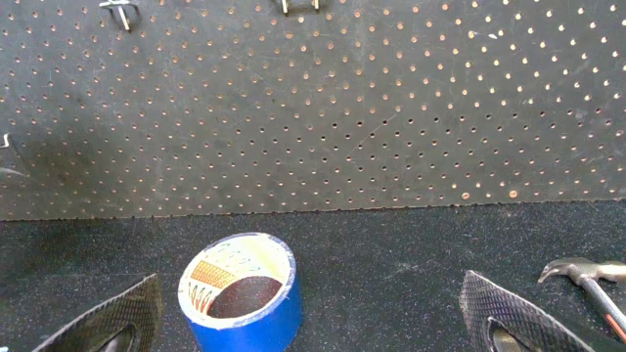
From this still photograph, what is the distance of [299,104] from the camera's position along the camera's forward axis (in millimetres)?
328

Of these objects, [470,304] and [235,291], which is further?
[235,291]

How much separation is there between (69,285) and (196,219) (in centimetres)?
13.7

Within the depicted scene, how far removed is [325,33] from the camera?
0.972 ft

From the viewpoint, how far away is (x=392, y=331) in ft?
0.80

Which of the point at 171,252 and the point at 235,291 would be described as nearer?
the point at 235,291

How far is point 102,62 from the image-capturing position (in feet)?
1.06

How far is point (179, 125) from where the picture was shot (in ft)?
1.14

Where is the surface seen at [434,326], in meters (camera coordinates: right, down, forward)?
(0.095, 0.113, 0.245)

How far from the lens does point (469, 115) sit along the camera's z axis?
31.9 cm

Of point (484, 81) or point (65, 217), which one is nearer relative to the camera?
point (484, 81)

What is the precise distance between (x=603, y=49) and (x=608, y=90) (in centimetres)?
4.0

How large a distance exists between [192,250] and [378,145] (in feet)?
0.75

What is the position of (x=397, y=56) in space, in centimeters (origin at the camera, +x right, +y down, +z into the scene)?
(8.1, -11.6, 30.0)

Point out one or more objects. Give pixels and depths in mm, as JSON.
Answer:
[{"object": "hammer", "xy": [582, 274], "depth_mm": 260}, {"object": "blue tape roll", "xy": [241, 291], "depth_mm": 288}]

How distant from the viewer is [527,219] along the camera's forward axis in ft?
1.11

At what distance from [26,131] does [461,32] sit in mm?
475

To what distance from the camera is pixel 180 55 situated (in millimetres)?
315
